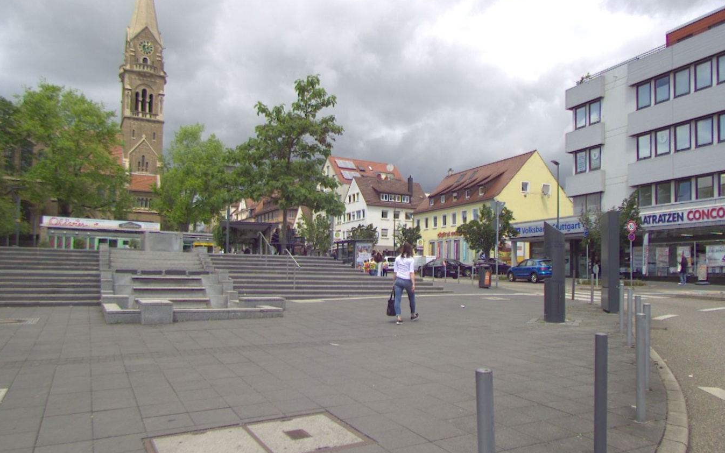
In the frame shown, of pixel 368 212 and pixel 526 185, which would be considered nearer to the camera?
pixel 526 185

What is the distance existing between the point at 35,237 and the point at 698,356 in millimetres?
68855

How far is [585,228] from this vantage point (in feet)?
116

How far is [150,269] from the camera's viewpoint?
18238 mm

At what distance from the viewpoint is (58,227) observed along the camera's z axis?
184ft

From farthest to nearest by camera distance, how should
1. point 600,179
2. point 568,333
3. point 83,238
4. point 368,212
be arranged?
point 368,212 → point 83,238 → point 600,179 → point 568,333

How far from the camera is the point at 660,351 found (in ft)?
27.1

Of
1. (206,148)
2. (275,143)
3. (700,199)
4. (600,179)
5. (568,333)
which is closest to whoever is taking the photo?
(568,333)

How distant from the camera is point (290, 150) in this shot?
78.8ft

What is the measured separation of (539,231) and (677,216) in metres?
11.8

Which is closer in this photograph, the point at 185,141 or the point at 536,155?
the point at 536,155

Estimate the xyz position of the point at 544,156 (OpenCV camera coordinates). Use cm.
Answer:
(2003, -732, 5992)

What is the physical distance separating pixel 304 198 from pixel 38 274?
411 inches

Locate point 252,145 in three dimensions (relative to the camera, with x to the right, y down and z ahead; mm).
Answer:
(-4732, -3329, 22862)

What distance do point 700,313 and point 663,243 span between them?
25678mm

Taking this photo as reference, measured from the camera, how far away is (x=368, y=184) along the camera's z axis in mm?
79577

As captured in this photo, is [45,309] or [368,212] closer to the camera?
[45,309]

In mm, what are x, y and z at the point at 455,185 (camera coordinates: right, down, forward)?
(11550, -4894, 67268)

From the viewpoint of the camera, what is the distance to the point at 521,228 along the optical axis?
41.8 metres

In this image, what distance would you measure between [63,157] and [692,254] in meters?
59.1

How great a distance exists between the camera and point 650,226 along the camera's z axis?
115 feet

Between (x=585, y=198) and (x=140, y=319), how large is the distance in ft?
132

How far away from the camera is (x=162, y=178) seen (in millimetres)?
70977
